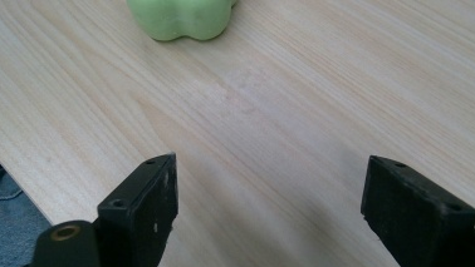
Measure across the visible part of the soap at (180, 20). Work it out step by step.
Real size ~ 4.8 cm
Opposite edges: (136, 20), (229, 20)
Size in pixels = 229 - 136 = 93 px
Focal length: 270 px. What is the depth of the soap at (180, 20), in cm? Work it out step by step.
Depth = focal length * real size / size in pixels = 270 * 4.8 / 93 = 13.9 cm
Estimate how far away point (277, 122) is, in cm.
14.0
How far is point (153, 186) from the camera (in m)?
0.075
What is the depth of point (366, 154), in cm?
13.6
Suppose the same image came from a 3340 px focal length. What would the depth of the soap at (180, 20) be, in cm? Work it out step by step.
Depth = focal length * real size / size in pixels = 3340 * 4.8 / 93 = 172.4 cm
